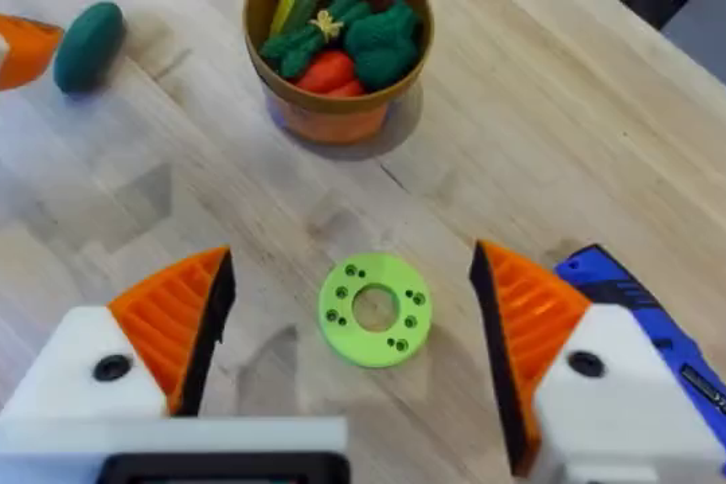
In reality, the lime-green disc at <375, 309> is 0.086 meters wide.
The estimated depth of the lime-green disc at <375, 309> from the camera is 0.390 meters.
